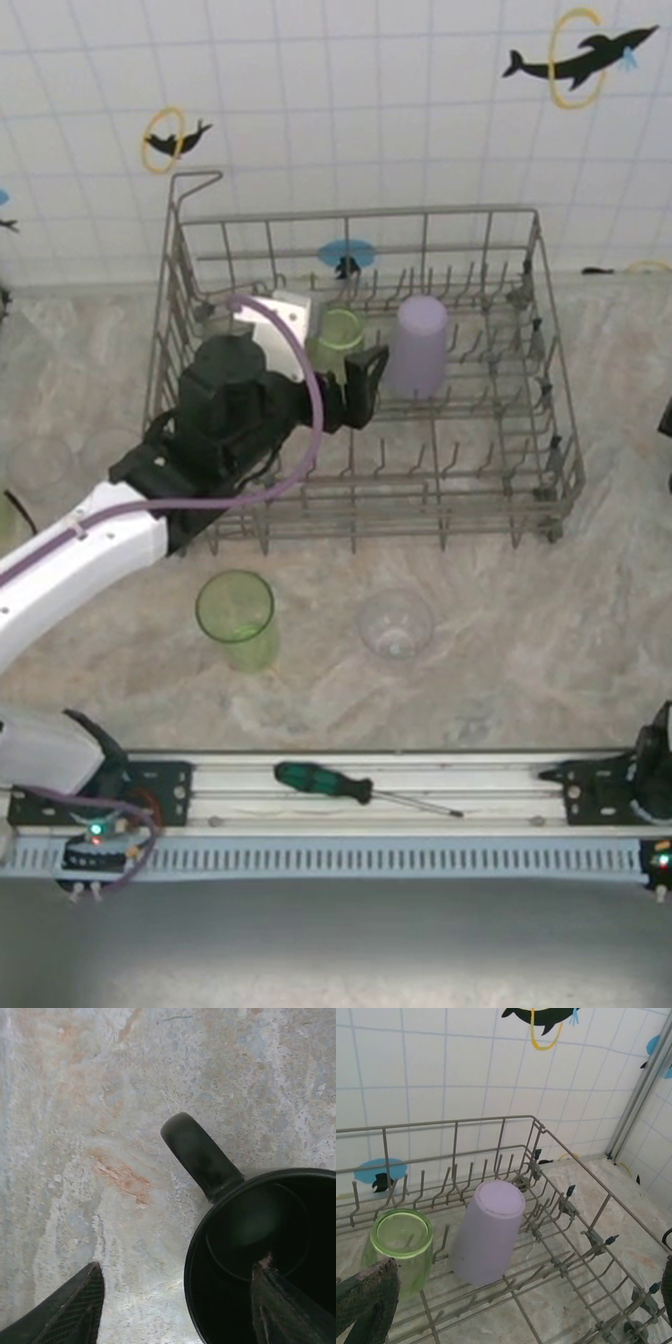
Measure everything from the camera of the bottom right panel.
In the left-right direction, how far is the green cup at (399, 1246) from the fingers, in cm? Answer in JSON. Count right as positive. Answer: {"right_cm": -13.9}
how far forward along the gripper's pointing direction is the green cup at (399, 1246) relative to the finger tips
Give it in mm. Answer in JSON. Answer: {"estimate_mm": 154}
